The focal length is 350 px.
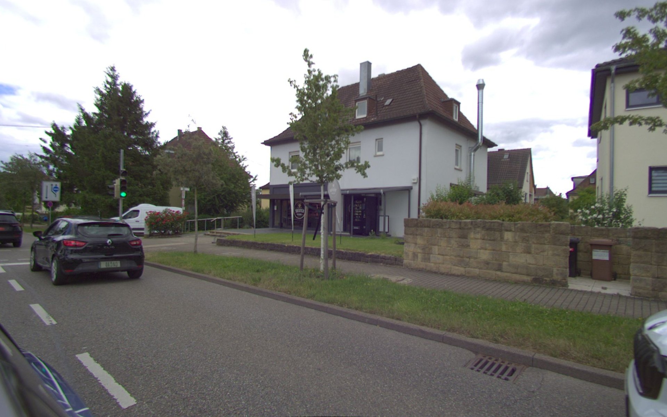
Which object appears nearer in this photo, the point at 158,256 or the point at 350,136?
the point at 350,136

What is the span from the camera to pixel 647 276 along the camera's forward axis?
718cm

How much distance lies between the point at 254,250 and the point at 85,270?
23.4 ft

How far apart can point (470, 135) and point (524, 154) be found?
965 inches

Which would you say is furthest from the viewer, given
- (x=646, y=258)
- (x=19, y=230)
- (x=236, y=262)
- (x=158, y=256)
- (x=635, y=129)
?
(x=19, y=230)

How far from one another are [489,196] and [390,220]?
509cm

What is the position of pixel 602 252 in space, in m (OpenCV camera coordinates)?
(6.16, 0.98, 7.80)

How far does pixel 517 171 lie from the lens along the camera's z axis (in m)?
39.6

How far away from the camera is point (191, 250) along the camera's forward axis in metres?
14.7

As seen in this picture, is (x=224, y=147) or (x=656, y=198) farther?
(x=224, y=147)

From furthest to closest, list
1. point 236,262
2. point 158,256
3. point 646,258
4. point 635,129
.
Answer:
point 635,129
point 158,256
point 236,262
point 646,258

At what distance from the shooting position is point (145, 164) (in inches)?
1249

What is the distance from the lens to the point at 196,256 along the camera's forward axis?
459 inches

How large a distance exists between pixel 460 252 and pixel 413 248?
277cm

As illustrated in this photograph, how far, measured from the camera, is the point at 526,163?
131 feet

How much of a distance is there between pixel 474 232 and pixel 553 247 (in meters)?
1.62

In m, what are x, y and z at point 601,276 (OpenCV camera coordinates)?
(6.16, 1.50, 7.81)

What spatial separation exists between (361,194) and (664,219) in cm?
1122

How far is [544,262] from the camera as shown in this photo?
7358 millimetres

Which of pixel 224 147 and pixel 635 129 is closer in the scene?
pixel 635 129

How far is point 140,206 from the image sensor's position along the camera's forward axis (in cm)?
2918

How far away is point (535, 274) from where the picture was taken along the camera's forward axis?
7.45 meters

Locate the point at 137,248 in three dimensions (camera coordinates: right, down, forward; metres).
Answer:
(-4.37, 0.93, 7.94)
